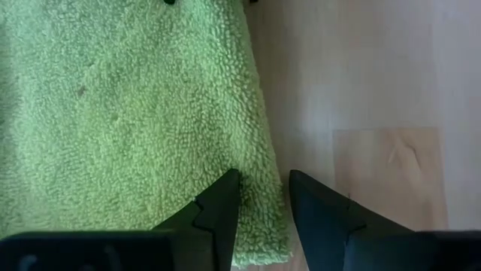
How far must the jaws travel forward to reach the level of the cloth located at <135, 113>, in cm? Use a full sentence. The remaining forward travel before the fingers are even with the cloth located at <135, 113> is 0.9cm.
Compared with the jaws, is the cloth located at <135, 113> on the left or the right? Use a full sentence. To reach the cloth located at <135, 113>, the hand has to go left.
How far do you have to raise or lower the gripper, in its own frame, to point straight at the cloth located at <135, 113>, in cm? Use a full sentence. The TCP, moving up or down in the end effector's frame to center on the cloth located at <135, 113>, needs to go 2.9cm up.
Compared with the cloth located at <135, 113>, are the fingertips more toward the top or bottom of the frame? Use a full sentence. The fingertips are closer to the bottom edge than the cloth located at <135, 113>.
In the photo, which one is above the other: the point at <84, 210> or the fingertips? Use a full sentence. The fingertips appear above the point at <84, 210> in the photo.
